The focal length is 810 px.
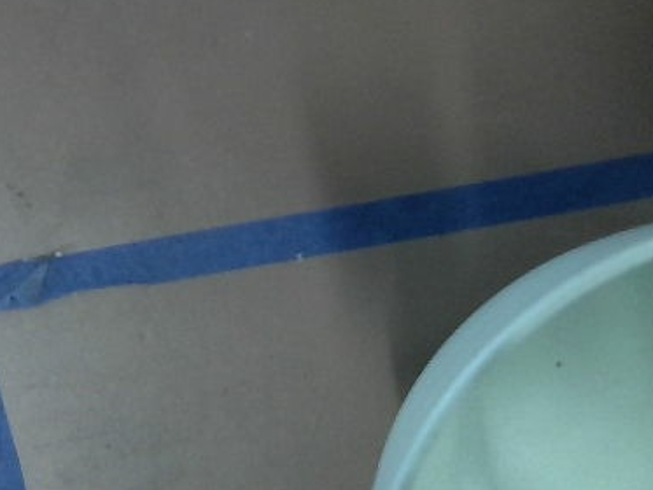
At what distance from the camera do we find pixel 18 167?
0.17 metres

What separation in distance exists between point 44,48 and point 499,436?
126 mm

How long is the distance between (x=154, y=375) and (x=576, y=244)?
3.85 inches

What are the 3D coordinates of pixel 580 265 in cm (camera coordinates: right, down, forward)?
(4.9, 0.4, 16.0)

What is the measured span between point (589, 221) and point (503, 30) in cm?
4.5

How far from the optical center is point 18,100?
0.536 ft

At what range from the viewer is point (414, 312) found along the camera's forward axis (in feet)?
0.60

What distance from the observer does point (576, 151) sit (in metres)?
0.17

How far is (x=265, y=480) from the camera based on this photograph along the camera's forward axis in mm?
189

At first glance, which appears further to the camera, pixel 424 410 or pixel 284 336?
pixel 284 336

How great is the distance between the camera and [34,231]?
0.17m

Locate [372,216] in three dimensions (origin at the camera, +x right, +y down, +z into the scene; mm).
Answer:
(10, -6, 175)

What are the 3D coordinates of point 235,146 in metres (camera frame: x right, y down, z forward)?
(-0.019, -0.020, 0.169)

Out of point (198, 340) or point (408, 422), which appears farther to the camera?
point (198, 340)

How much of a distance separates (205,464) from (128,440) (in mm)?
19

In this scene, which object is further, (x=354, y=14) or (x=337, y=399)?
(x=337, y=399)

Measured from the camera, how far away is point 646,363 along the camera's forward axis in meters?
0.18

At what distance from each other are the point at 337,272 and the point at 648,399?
0.07 m

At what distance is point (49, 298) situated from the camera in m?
0.17

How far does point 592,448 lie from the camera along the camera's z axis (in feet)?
0.60

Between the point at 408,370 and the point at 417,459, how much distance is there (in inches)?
1.57
